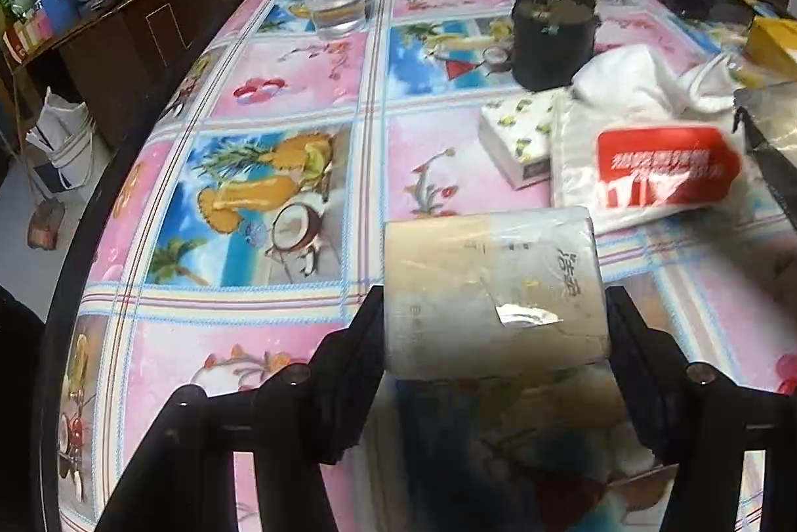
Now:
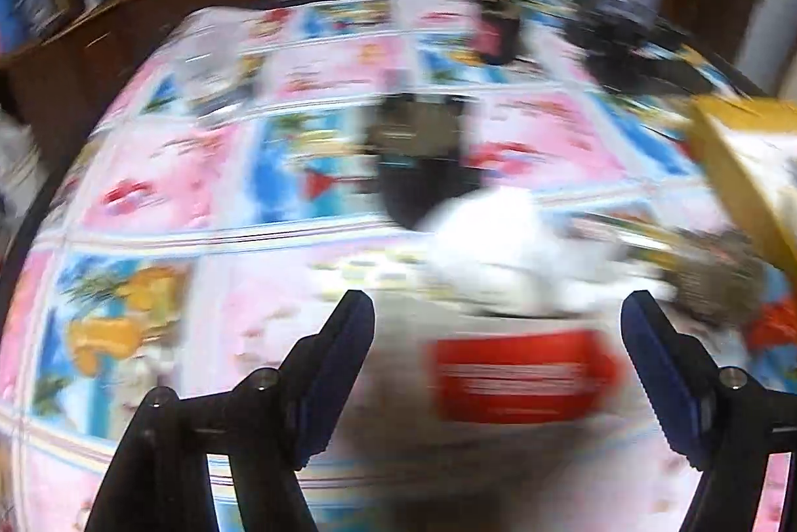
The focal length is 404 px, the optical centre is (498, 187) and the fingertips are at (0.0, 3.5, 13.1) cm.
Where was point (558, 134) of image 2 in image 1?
[648, 40]
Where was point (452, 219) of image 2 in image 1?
[602, 59]
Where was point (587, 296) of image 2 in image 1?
[709, 107]
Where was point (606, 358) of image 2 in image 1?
[731, 153]
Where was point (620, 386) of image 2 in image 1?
[740, 180]
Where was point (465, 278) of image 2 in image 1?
[618, 98]
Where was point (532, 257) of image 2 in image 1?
[666, 82]
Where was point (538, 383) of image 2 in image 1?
[683, 168]
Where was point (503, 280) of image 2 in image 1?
[646, 101]
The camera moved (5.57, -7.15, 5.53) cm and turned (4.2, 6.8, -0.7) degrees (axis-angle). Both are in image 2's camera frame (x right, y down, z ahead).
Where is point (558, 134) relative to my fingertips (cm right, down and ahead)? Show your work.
Match in image 1: (648, 40)
Lens distortion: too large to triangulate
Estimated depth ≈ 32.8 cm
Right of the camera = (x - centre x) · depth / focal length = (558 - 498) · 32.8 / 404 = 4.9 cm
Down from the camera = (y - centre y) · depth / focal length = (134 - 187) · 32.8 / 404 = -4.3 cm
Offset = (right, down, depth) - fingertips = (4.9, -4.3, 32.8) - (0.0, 3.5, 13.1) = (4.9, -7.8, 19.7) cm
Between the fingers? no
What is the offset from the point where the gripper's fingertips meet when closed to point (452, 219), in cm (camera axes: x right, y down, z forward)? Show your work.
Match in image 1: (602, 59)
Lens distortion: too large to triangulate
Estimated depth ≈ 17.5 cm
Right of the camera = (x - centre x) · depth / focal length = (452 - 498) · 17.5 / 404 = -2.0 cm
Down from the camera = (y - centre y) · depth / focal length = (219 - 187) · 17.5 / 404 = 1.4 cm
Offset = (right, down, depth) - fingertips = (-2.0, 1.4, 17.5) - (0.0, 3.5, 13.1) = (-2.0, -2.1, 4.4) cm
Between the fingers? no
